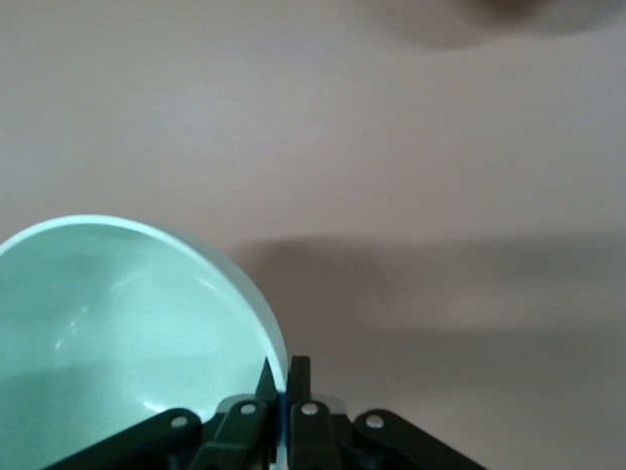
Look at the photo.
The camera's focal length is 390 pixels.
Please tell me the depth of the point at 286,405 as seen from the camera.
About 13.0 centimeters

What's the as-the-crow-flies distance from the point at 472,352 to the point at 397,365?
About 4.9 centimeters

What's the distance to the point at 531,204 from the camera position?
About 23.6 centimeters

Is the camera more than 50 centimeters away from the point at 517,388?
No

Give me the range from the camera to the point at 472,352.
About 25.2 centimeters

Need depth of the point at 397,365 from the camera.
About 26.1 centimeters

